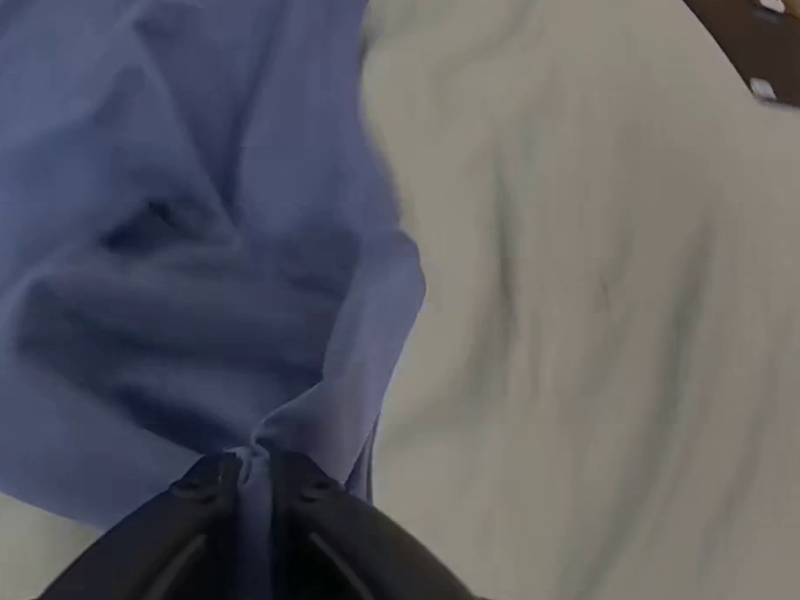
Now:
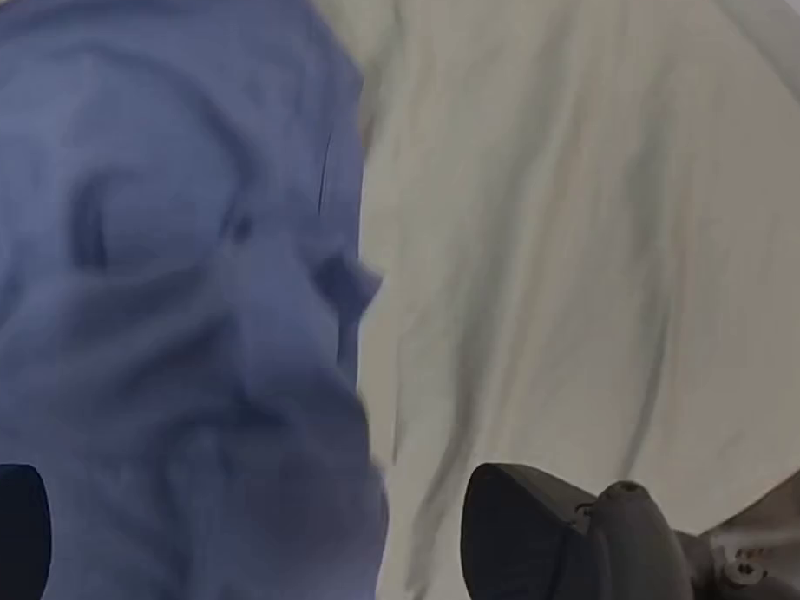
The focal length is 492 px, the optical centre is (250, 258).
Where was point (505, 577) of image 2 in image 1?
on the gripper
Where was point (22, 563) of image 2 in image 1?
on the gripper
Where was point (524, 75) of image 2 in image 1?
[644, 374]
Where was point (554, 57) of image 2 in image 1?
[681, 330]
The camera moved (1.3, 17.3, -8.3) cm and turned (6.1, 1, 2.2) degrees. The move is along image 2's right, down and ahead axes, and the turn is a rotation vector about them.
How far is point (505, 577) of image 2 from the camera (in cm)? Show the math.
Same point in image 1: it moves with the camera, so can't triangulate
Depth by eye ≈ 8.3 cm
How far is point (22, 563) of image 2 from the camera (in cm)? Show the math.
Same point in image 1: it moves with the camera, so can't triangulate
Depth by eye ≈ 8.7 cm
